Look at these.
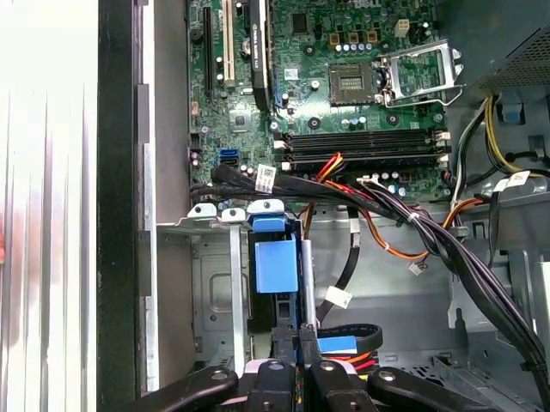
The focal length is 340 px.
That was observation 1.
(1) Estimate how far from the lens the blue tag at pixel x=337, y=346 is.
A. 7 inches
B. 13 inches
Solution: A.
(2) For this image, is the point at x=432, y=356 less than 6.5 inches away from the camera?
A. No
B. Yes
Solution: A.
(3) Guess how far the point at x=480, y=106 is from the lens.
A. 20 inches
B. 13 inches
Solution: B.
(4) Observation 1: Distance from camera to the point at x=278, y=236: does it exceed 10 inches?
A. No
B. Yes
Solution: A.
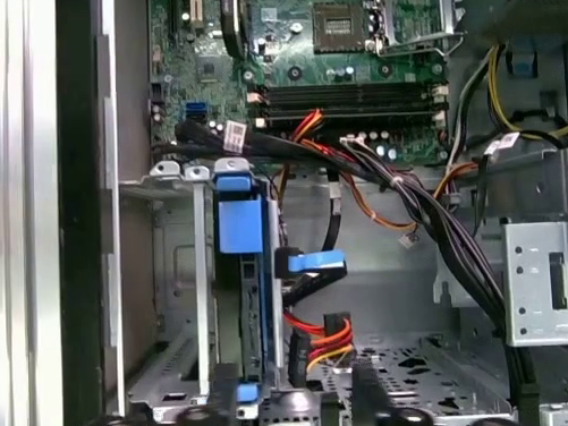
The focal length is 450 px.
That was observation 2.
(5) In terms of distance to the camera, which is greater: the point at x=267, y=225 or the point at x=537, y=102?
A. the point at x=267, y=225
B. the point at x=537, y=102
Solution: B.
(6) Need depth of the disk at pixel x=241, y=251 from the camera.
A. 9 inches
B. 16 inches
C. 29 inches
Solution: A.
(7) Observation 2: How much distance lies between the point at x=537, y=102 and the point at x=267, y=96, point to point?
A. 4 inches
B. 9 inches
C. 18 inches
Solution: B.
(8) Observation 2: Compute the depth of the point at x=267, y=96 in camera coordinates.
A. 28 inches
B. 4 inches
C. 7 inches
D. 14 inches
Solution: D.
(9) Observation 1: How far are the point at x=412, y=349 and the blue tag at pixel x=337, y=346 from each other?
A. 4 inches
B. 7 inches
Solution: B.
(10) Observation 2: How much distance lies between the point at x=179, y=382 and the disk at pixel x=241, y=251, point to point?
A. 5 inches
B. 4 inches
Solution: B.
